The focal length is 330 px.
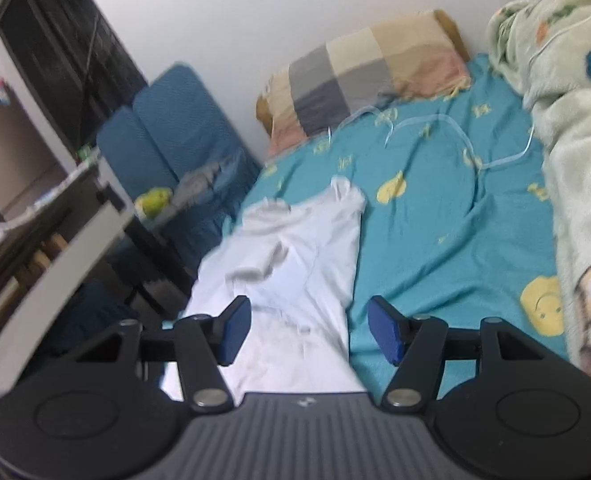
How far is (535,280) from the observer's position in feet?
0.98

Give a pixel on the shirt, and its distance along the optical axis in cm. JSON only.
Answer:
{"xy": [298, 260], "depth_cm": 51.3}

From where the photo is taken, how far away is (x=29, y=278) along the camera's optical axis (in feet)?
2.08

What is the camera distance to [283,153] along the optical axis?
42.13 inches

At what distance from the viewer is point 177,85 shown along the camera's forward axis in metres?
1.33

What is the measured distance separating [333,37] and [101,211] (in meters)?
1.05

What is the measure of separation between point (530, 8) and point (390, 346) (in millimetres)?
650

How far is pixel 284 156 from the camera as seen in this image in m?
1.04

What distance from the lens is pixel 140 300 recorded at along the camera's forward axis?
1.67 meters

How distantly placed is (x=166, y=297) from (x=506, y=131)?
1696 mm

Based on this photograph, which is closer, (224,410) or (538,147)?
(224,410)

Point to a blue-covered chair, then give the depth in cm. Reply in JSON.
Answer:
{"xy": [178, 136], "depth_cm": 144.5}

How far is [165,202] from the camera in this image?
1330 mm

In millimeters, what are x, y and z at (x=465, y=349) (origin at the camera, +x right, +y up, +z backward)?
(48, -32, -83)

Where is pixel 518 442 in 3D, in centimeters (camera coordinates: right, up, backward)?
(3.7, -3.5, -3.8)

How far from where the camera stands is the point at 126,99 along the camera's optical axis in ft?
5.11

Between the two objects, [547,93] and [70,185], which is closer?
[547,93]

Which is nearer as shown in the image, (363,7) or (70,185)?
(70,185)

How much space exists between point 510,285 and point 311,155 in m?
0.71
